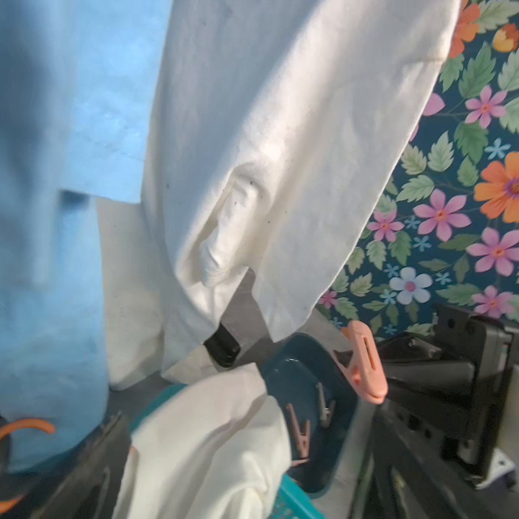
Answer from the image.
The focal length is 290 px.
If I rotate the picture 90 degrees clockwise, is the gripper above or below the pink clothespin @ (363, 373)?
above
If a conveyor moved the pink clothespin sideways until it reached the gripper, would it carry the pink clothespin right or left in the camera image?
left
